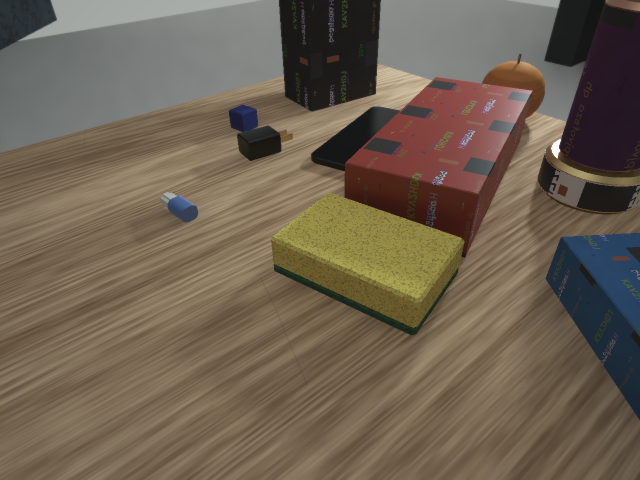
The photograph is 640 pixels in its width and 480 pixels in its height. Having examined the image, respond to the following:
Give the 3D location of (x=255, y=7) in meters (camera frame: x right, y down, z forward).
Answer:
(-0.662, -2.385, 4.716)

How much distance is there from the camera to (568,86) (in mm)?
2700

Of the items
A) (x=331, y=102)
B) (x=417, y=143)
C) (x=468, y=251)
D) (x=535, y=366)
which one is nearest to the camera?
(x=535, y=366)

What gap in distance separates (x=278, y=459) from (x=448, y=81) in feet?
1.35

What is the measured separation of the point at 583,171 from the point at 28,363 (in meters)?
0.42

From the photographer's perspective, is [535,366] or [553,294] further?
[553,294]

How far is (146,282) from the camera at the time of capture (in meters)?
0.33

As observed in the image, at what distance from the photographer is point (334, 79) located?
22.40 inches

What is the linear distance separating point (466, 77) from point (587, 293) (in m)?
2.89

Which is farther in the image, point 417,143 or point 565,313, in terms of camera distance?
point 417,143

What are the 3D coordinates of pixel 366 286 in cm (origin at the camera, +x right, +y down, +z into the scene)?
(2.9, 2.9, 28.4)

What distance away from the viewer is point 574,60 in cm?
296.6

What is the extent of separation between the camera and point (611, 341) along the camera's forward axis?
0.837ft

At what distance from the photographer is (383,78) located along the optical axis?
2.199ft

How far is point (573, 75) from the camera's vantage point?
2.85 meters

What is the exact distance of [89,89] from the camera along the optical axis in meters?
2.83

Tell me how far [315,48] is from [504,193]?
10.84 inches

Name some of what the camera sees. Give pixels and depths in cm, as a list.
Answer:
- box [441, 156]: 35.3 cm
- cube [243, 118]: 51.8 cm
